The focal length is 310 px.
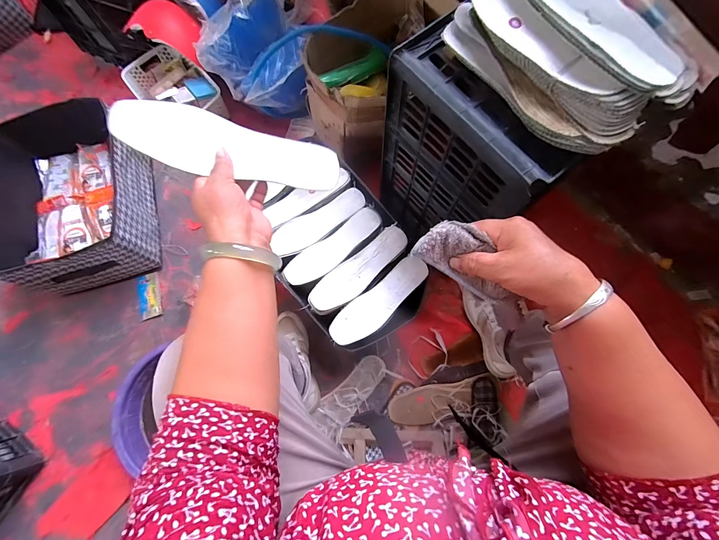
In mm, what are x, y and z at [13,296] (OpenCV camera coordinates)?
(-974, 76, 863)

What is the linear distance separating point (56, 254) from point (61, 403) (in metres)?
0.38

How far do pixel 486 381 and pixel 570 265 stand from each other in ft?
1.88

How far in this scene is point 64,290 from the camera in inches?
32.04

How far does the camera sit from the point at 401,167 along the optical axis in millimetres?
628

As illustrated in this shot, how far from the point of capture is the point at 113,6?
2.859ft

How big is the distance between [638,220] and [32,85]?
6.371ft

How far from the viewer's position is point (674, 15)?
1.302 ft

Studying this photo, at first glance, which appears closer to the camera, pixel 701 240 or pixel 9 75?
pixel 701 240

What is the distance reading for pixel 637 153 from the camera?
0.70m

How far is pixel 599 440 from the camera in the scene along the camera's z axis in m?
0.27

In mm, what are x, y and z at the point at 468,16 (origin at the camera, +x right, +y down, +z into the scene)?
(139, -324, 392)

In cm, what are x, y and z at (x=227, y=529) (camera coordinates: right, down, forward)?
(-8.3, 16.4, 19.3)

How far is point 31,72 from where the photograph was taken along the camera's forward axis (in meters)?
1.07

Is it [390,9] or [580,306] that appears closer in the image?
[580,306]

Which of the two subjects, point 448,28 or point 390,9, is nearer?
point 448,28

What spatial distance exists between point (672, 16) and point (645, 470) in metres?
0.54

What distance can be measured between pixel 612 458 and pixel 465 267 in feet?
0.66

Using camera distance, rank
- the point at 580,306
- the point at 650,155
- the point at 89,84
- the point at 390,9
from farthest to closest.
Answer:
the point at 89,84, the point at 390,9, the point at 650,155, the point at 580,306

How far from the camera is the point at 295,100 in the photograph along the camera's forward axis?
883 millimetres

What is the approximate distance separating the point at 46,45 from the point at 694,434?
6.142ft

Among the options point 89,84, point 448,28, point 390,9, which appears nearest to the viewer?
point 448,28

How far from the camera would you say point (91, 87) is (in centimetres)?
104.0
